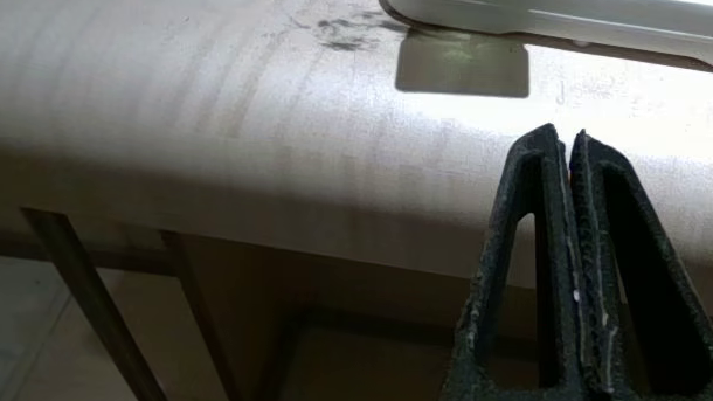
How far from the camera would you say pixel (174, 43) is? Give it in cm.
29.2
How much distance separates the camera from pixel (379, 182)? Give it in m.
0.266
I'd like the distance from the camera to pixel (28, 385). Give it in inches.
47.3
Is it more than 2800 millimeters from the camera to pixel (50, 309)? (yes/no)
no
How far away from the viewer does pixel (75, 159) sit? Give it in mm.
296
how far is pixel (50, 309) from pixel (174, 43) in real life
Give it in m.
1.084
